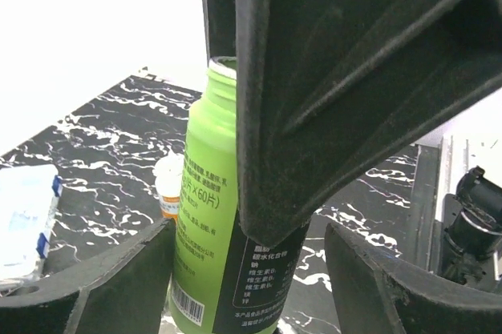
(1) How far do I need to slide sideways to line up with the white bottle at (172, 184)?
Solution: 4.2in left.
